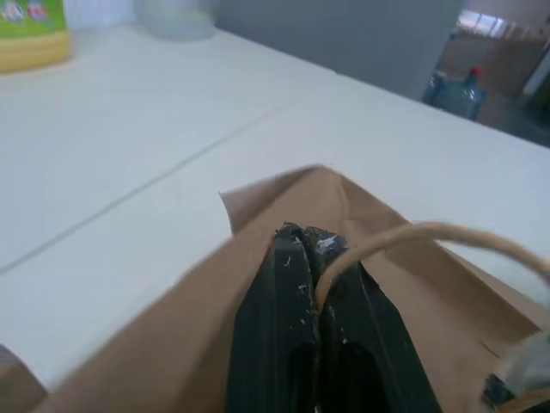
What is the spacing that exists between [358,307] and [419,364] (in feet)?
0.044

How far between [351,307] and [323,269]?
0.035 feet

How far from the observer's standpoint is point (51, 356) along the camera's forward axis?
18.3cm

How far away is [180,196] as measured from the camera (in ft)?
0.970

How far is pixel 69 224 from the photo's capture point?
0.254 meters

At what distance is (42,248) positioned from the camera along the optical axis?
23.4cm

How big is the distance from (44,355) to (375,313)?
0.648 ft

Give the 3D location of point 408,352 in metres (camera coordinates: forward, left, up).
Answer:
(0.059, -0.023, -0.025)

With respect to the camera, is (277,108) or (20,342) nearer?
(20,342)

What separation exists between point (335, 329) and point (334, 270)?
0.012 metres

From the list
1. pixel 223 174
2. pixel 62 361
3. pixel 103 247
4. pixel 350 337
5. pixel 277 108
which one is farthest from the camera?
pixel 277 108

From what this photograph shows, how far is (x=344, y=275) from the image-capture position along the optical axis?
6.9 centimetres

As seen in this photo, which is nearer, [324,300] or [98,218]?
[324,300]

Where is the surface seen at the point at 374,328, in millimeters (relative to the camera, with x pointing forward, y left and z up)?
(61, -18, -22)

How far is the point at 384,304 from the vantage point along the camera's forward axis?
6.5 centimetres

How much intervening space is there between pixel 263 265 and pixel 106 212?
234 millimetres

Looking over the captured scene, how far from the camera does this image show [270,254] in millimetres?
76

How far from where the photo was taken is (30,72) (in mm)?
430

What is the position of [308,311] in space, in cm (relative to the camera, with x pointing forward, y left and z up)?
(6.1, -0.6, -1.9)

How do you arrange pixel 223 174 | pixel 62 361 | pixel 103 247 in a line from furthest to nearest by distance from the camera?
pixel 223 174
pixel 103 247
pixel 62 361

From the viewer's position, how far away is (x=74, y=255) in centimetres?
23.4

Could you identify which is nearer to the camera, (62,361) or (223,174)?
(62,361)
